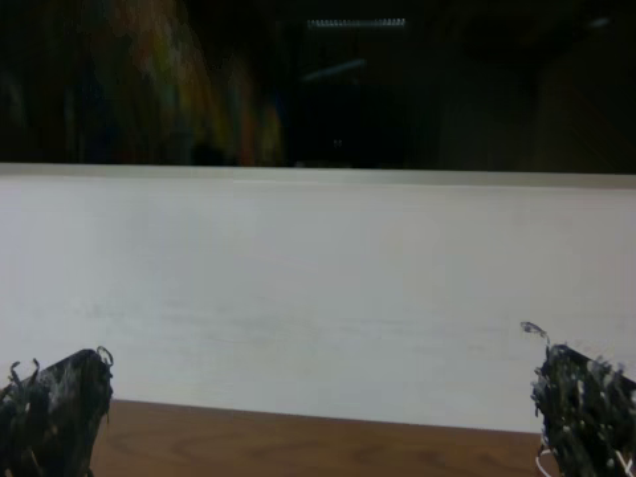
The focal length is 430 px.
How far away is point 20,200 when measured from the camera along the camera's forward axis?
2.200 feet

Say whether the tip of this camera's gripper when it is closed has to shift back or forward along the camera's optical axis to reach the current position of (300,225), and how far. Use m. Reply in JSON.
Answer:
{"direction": "forward", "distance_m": 0.541}

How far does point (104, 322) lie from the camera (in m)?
0.680

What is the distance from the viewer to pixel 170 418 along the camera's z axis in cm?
64.5

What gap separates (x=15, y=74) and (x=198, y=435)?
2.047ft

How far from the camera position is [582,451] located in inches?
3.35

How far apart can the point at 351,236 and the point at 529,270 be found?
0.258 metres

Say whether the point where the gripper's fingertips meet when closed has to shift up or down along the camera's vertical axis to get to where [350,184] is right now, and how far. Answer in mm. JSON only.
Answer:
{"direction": "up", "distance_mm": 112}

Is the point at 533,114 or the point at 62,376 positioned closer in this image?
the point at 62,376

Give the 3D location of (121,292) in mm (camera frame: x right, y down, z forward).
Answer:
(-310, 84, 672)

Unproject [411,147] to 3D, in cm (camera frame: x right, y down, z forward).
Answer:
(13.9, -13.5, 64.2)

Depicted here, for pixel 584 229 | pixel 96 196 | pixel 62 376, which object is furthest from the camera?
pixel 96 196

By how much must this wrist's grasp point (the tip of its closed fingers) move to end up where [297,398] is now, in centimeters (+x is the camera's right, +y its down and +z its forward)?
(-3.1, 21.3, 57.0)

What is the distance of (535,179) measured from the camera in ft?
2.020

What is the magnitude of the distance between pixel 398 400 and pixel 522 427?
187 mm

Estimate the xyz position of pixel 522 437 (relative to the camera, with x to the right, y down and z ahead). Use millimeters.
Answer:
(297, 289, 623)

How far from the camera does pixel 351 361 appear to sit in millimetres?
651

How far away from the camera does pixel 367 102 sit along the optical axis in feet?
2.098

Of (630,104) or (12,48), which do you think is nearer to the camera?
(630,104)

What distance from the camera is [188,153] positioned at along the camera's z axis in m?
0.662

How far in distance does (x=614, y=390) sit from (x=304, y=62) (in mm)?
635

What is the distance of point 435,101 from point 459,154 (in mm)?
86

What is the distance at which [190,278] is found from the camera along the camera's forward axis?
0.659 metres

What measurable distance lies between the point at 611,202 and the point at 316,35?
0.483 metres

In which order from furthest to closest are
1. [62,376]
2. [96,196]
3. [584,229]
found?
[96,196] → [584,229] → [62,376]

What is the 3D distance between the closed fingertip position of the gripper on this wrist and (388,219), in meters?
0.543

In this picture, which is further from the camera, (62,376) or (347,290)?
(347,290)
